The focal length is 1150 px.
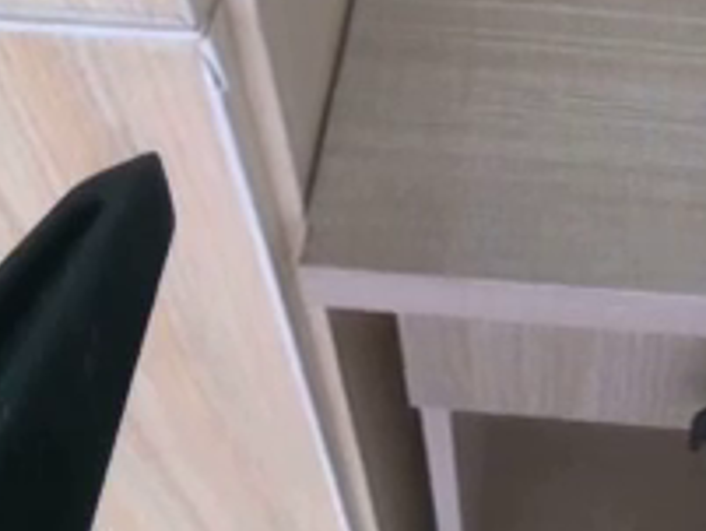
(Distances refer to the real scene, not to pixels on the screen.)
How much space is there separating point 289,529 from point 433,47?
0.314 m

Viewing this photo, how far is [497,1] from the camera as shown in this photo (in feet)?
1.489

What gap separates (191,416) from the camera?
1.745 feet

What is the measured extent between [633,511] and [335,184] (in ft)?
1.994

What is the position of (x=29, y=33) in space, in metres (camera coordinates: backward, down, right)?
(-0.322, -0.062, -0.085)

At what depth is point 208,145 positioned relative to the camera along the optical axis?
0.354 meters

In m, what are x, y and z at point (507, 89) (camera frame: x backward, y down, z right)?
(-0.430, -0.066, 0.059)

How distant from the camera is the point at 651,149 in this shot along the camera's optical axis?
41.0 centimetres

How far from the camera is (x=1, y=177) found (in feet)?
1.263

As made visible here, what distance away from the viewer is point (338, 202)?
41.1cm

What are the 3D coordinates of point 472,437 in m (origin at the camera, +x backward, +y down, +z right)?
(-0.668, 0.100, 0.071)

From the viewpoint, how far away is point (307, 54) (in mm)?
400

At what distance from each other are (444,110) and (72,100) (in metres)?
0.142

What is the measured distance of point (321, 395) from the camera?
19.95 inches

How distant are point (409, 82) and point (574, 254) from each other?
0.096m

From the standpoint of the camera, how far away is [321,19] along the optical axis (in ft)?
1.358

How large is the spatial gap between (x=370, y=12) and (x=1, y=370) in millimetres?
371
